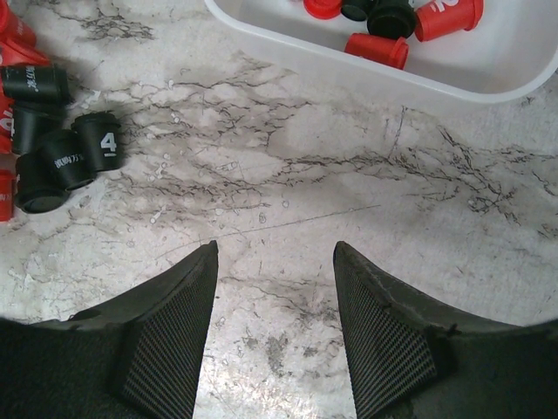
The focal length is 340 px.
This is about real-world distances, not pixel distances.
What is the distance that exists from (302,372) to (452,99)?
0.22m

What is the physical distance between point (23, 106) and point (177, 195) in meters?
0.14

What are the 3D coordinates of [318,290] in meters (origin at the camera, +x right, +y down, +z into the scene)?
(0.030, 0.062, 0.271)

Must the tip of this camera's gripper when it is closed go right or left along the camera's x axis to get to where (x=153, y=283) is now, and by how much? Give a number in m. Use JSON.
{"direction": "left", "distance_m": 0.032}

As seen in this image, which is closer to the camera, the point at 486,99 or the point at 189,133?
the point at 486,99

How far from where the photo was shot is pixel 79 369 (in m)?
0.05

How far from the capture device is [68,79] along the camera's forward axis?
30.1 cm

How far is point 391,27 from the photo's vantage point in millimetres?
261

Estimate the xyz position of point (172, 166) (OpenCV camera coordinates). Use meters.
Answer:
(-0.091, -0.038, 0.288)

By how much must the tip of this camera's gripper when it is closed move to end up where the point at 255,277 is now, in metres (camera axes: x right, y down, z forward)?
(-0.014, 0.035, 0.127)

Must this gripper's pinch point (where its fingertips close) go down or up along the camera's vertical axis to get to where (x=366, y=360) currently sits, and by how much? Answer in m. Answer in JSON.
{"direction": "down", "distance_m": 0.024}

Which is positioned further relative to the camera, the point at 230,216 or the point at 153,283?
the point at 230,216

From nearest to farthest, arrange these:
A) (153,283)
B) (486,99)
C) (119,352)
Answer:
(119,352) → (153,283) → (486,99)

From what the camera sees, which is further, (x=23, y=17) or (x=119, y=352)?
(x=23, y=17)

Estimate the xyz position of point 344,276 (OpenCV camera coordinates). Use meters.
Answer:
(0.023, 0.024, 0.125)

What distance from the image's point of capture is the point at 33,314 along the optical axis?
286mm

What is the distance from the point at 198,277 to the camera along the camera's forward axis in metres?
0.12

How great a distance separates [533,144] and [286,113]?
0.648 ft

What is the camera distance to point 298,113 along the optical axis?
0.28 m

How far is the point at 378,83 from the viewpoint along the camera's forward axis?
0.24 metres

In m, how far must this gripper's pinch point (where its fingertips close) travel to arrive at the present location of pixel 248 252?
0.13

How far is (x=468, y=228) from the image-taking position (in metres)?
0.27

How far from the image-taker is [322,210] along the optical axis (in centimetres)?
27.6

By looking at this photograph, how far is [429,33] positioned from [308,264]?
200 millimetres

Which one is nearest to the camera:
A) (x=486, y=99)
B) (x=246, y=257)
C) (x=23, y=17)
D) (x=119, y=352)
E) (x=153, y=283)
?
(x=119, y=352)

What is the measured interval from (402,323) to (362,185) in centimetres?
21.5
